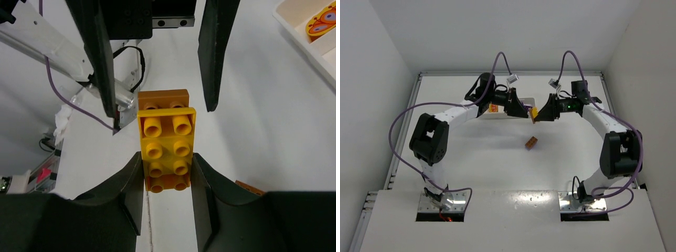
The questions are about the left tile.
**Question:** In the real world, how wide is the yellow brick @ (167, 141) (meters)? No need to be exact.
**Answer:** Around 0.03 m across.

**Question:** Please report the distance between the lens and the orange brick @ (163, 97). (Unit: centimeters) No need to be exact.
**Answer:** 12 cm, roughly.

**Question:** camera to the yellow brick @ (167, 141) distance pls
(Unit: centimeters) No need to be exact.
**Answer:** Maybe 12 cm.

